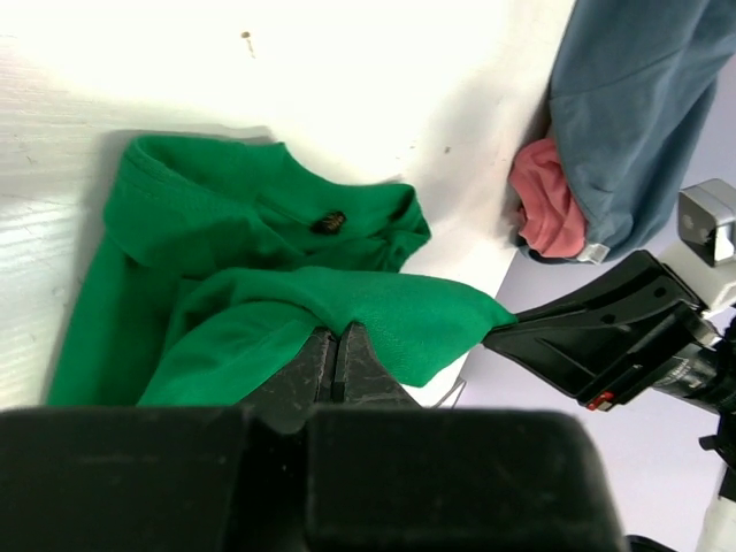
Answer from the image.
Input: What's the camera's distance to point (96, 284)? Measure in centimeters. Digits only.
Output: 15.6
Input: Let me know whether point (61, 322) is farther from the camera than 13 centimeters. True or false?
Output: true
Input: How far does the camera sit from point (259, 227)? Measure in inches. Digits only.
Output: 7.6
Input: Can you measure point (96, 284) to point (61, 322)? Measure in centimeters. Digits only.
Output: 1.9
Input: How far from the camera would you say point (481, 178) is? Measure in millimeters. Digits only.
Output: 428
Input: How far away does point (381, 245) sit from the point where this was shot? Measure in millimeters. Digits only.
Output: 301
